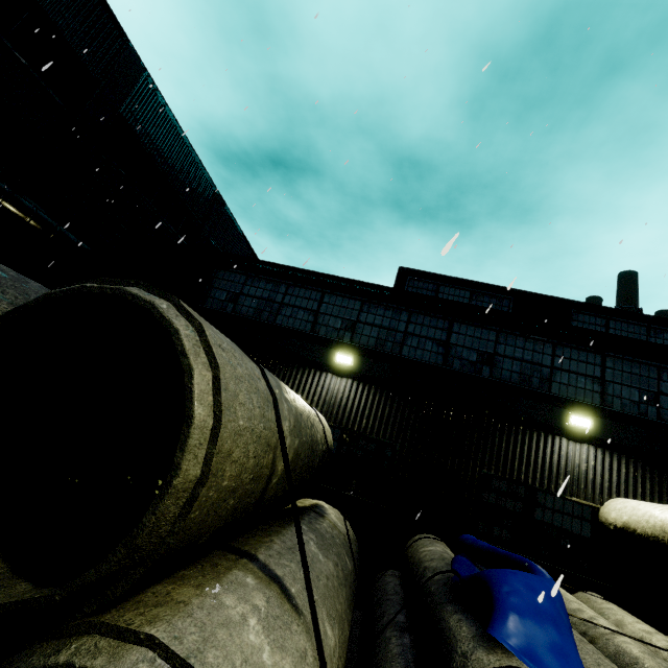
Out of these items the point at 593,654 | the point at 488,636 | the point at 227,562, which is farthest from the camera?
the point at 593,654

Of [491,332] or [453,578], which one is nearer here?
[453,578]

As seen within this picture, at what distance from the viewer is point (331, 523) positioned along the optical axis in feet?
18.0

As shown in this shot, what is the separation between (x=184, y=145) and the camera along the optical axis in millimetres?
17312

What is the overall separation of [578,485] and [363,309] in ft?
22.2

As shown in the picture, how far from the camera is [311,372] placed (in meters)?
9.40

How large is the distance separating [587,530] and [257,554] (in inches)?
322

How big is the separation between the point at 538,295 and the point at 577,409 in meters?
5.62

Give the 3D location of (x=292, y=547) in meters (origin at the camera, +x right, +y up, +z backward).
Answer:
(-0.45, -2.31, -3.61)

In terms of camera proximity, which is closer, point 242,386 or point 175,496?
point 175,496

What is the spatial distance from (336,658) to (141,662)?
2.05 metres

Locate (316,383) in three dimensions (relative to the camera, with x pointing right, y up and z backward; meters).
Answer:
(-0.48, -1.38, -9.27)

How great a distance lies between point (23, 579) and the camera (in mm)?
1948

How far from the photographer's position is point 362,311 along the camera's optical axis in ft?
32.8

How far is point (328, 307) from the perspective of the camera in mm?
10195

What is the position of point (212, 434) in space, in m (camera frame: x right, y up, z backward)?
(-0.71, -0.59, -1.95)

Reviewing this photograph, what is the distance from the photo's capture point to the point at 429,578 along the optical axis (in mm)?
4992

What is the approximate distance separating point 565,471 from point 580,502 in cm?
73

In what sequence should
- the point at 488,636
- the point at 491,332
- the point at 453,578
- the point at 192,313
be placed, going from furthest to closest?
the point at 491,332, the point at 453,578, the point at 488,636, the point at 192,313

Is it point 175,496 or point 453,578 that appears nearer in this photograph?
point 175,496

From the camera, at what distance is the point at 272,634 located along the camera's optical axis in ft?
7.11

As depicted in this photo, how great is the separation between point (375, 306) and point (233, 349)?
25.2 ft

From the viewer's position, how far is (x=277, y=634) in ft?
7.22
